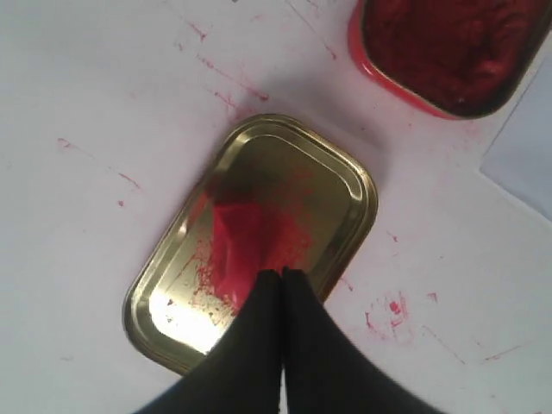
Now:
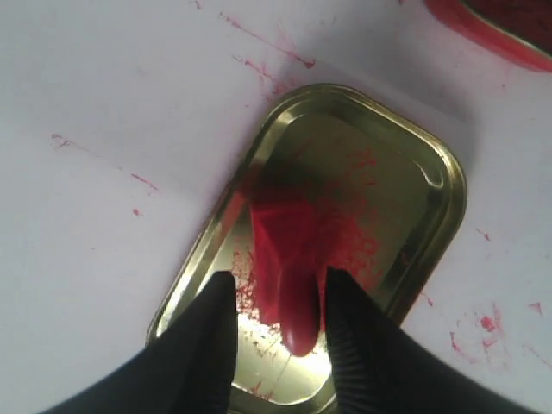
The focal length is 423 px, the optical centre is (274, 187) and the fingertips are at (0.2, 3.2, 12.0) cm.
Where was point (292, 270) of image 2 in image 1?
[243, 256]
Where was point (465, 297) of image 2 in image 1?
[377, 285]
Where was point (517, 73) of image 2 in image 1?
[419, 116]
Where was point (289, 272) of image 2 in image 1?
[240, 258]
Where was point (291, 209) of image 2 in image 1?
[243, 206]
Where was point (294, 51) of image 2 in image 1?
[253, 87]
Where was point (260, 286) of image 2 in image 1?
[216, 268]
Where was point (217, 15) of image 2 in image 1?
[195, 56]
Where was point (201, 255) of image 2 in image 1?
[170, 241]
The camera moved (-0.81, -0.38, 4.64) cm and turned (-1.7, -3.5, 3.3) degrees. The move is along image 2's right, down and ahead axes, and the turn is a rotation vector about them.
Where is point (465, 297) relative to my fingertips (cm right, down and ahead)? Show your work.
Match in image 1: (377, 285)
Lens distortion: small
Without the rotation = (377, 285) rotated by (1.7, 3.5, -3.3) degrees = (409, 267)
Shift in x = 409 - 465 = -56 px
Pixels from centre = 409 - 274 = 135 px
Depth = (focal length × move right - pixels from centre × move ahead) / shift = (423 × (-0.81) - 135 × 4.64) / (-56) = (-342.63 - 626.4) / (-56) = -969.03 / (-56) = 17.3 cm
Right of the camera = (x - centre x) × depth / focal length = (465 - 274) × 17.3 / 423 = 7.8 cm
Down from the camera = (y - centre y) × depth / focal length = (297 - 187) × 17.3 / 423 = 4.5 cm
Offset = (right, down, depth) - fingertips = (7.8, 4.5, 17.3) - (0.2, 3.2, 12.0) = (7.6, 1.3, 5.3) cm
Between the fingers? no
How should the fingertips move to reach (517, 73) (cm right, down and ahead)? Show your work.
Match in image 1: (419, 116)
Lens distortion: small
Without the rotation = (419, 116) rotated by (1.7, 3.5, -3.3) degrees = (445, 92)
Shift in x = 445 - 517 = -72 px
Pixels from centre = 445 - 274 = 171 px
Depth = (focal length × move right - pixels from centre × move ahead) / shift = (423 × (-0.81) - 171 × 4.64) / (-72) = (-342.63 - 793.44) / (-72) = -1136.07 / (-72) = 15.8 cm
Right of the camera ≈ 8.9 cm
Down from the camera ≈ -4.2 cm
Offset = (right, down, depth) - fingertips = (8.9, -4.2, 15.8) - (0.2, 3.2, 12.0) = (8.7, -7.4, 3.8) cm
Between the fingers? no
